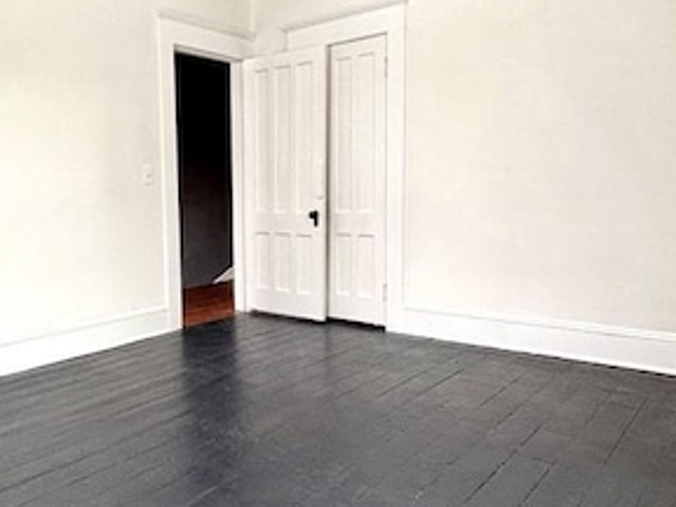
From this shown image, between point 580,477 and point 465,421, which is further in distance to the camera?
point 465,421

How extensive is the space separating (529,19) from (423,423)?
102 inches

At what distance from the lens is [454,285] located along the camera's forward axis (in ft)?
14.3

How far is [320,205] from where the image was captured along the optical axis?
15.8 ft

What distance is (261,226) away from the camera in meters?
5.16

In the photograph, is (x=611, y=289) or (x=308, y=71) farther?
(x=308, y=71)

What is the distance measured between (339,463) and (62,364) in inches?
83.7

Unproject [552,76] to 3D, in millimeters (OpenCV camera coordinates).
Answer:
(1256, -1084, 3874)

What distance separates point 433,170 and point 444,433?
2.13m

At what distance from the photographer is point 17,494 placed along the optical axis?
201 cm

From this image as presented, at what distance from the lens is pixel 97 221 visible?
3.88m

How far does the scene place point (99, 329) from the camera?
3903 mm

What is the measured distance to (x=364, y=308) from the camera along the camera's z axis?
4755mm

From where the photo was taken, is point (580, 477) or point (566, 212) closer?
point (580, 477)

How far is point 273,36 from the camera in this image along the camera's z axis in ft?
16.4

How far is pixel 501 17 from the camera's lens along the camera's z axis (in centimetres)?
401

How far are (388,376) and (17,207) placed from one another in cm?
246

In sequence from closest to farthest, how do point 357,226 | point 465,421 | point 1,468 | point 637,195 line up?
point 1,468 < point 465,421 < point 637,195 < point 357,226

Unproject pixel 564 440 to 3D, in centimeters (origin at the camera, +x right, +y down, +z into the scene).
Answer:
(93, 80, 274)

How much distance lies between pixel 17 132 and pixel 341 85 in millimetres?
2474

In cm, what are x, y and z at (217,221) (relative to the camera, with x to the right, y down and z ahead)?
(-152, -39, 704)

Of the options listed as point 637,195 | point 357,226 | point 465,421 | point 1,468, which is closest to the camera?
point 1,468

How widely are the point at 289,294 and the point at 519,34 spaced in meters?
2.56
